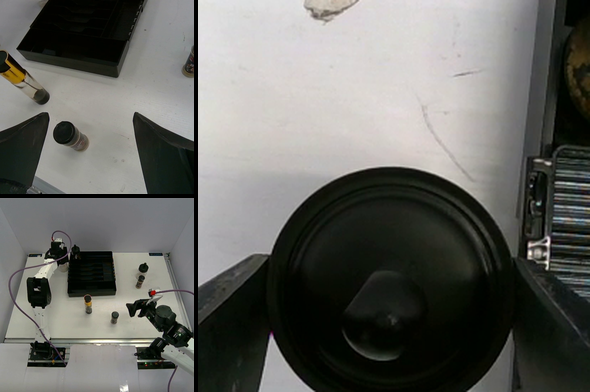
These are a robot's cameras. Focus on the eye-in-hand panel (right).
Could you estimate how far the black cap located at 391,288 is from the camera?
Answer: 0.116 metres or so.
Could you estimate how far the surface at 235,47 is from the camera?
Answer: 0.251 metres or so.
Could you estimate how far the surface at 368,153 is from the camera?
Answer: 0.247 metres or so.
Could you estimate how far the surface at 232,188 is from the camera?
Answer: 0.248 metres or so.
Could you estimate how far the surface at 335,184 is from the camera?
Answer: 0.136 metres or so.
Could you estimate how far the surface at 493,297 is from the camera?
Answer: 0.133 metres or so.
